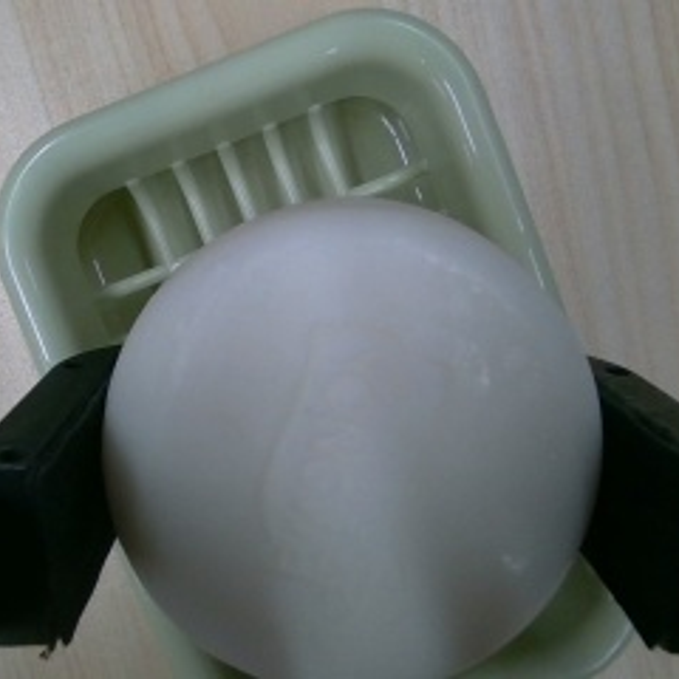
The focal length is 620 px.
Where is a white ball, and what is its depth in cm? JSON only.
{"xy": [352, 422], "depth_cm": 6.8}
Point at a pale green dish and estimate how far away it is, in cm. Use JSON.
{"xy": [343, 111], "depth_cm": 10.8}
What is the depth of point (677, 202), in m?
0.134
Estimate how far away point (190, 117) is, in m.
0.098
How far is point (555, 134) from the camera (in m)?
0.132
